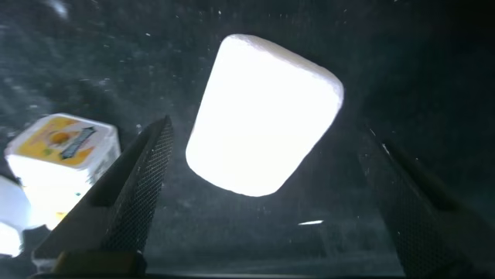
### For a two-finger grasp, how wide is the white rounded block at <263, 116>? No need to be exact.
Approximately 6 centimetres.

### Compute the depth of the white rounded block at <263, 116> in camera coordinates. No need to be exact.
I'd say 12 centimetres.

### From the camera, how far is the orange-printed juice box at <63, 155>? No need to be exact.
Looks like 14 centimetres.

